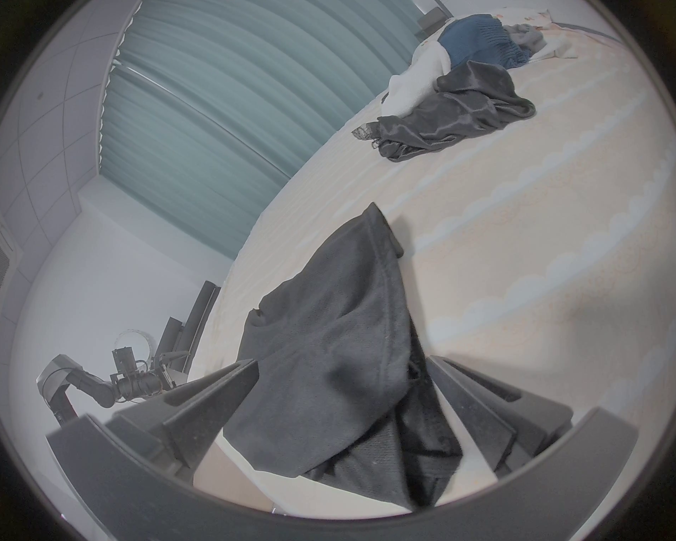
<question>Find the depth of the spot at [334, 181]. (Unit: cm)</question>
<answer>40.9</answer>
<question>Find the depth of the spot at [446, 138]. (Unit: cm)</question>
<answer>17.1</answer>
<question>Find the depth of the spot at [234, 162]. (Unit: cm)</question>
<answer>141.9</answer>
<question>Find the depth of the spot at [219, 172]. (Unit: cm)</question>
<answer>147.8</answer>
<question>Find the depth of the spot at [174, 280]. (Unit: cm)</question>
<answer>195.5</answer>
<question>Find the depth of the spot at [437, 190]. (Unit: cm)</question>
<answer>16.2</answer>
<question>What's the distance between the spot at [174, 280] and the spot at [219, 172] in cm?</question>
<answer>157.0</answer>
